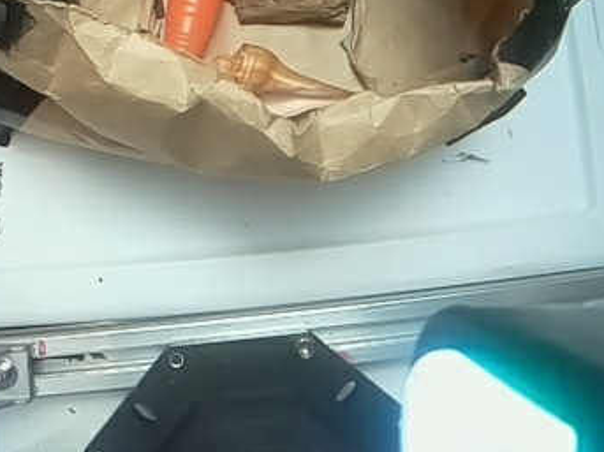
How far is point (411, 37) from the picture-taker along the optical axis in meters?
0.30

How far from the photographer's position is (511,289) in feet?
1.04

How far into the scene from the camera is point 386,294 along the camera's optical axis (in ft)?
1.01

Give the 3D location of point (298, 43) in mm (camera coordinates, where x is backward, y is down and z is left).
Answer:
(-296, -93, 0)

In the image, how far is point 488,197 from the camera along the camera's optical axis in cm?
31.3

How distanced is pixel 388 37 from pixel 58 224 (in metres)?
0.19

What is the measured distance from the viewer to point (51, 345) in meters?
0.28

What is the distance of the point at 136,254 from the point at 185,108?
0.12 m

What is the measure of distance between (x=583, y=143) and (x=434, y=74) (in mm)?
86

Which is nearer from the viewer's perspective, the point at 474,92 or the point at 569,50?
the point at 474,92

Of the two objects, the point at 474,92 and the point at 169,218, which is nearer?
the point at 474,92

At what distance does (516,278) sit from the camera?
0.32 m

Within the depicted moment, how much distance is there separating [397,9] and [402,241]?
0.388 ft

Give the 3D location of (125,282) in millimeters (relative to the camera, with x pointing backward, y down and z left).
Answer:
(-282, 29, 85)

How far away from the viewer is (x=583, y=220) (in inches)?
12.67

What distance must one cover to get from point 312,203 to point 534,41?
12.8 cm

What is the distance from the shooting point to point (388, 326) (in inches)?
12.03

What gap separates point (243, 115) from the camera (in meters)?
0.18

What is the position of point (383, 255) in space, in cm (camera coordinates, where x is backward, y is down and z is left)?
(-30.4, 1.5, -4.0)

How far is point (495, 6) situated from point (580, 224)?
0.12m
